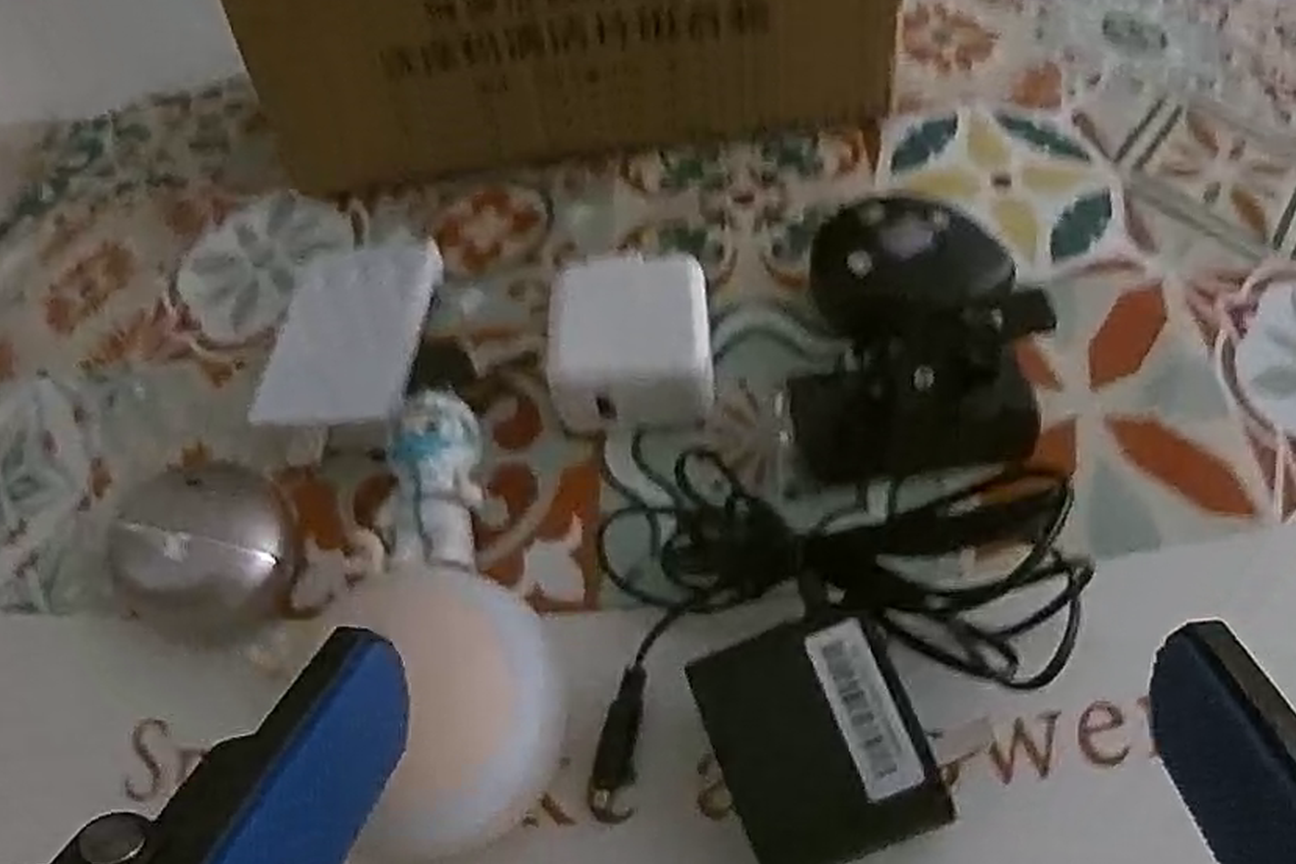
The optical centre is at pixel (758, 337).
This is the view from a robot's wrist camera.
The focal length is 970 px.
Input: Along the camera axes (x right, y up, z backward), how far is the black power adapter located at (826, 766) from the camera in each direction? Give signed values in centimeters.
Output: (1.0, -8.0, -18.1)
